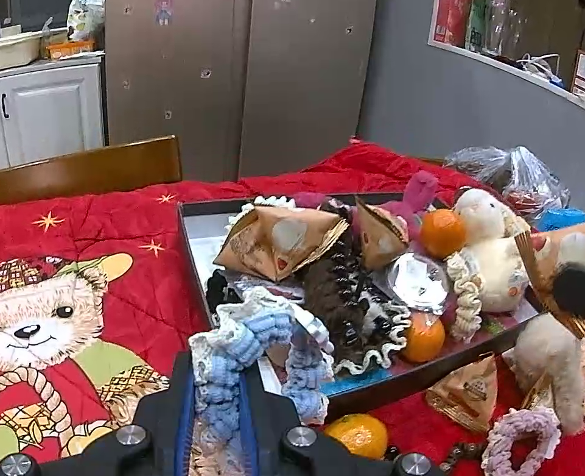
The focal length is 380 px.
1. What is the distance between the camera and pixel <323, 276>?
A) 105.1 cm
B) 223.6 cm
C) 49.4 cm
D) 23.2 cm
D)
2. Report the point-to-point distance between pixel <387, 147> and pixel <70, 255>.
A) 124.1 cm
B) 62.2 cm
A)
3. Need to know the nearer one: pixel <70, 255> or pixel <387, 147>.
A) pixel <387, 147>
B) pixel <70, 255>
B)
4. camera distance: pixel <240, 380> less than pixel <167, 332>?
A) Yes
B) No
A)
